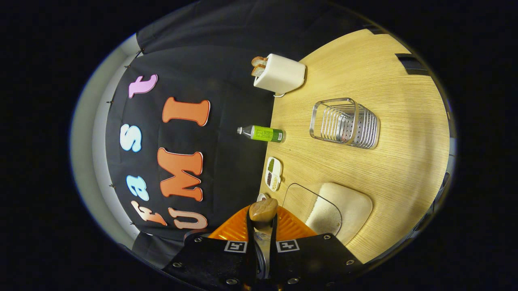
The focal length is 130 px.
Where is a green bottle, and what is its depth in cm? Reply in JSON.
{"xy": [256, 132], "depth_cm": 52.3}
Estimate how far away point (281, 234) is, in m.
0.075
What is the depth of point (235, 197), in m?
0.837
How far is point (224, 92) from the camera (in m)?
0.700
